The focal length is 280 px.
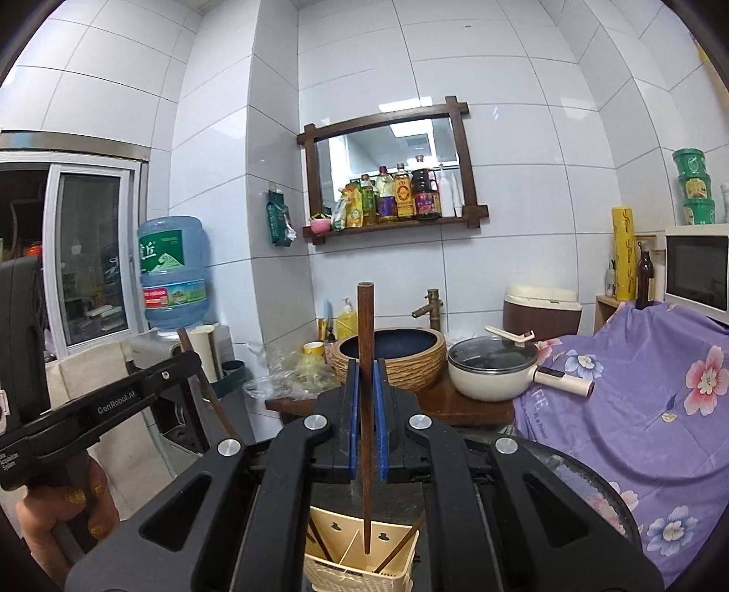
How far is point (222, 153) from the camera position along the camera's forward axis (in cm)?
87.2

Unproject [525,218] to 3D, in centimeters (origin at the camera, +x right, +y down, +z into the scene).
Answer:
(65.2, -30.4, 97.4)

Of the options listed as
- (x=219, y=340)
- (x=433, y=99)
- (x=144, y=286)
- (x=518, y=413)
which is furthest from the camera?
(x=433, y=99)

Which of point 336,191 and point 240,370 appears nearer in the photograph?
point 240,370

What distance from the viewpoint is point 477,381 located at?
68.9 centimetres

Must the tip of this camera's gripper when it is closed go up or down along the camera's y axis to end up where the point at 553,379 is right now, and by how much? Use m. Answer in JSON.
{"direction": "down", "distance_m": 0.187}

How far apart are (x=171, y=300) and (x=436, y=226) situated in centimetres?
102.7

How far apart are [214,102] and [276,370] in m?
1.13

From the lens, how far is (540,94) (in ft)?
2.74

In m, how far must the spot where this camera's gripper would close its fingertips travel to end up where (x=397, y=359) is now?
0.67

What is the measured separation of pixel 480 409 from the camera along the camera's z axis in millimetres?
692

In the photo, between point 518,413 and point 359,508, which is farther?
point 518,413

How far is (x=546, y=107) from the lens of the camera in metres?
0.84

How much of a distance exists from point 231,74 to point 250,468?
1.36m

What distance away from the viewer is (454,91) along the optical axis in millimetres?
961

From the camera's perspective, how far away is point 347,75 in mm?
1087

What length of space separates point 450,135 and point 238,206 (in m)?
0.90

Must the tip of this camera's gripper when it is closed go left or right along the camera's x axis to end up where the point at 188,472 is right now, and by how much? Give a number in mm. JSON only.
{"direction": "left", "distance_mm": 47}

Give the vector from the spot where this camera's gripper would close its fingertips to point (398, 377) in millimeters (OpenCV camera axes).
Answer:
(96, 201, 642)

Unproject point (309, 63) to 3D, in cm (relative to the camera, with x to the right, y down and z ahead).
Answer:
(-30.2, -126.2, 112.8)

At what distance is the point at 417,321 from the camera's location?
1.16 metres

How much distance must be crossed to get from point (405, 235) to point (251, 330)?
2.329ft

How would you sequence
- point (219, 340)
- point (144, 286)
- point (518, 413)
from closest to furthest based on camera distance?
point (518, 413) < point (144, 286) < point (219, 340)

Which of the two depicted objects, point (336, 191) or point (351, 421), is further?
point (336, 191)

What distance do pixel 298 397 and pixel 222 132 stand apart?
104.1 centimetres

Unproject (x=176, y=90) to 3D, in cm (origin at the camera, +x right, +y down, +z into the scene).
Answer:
(-96.3, -104.2, 90.1)

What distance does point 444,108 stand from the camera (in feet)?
3.14
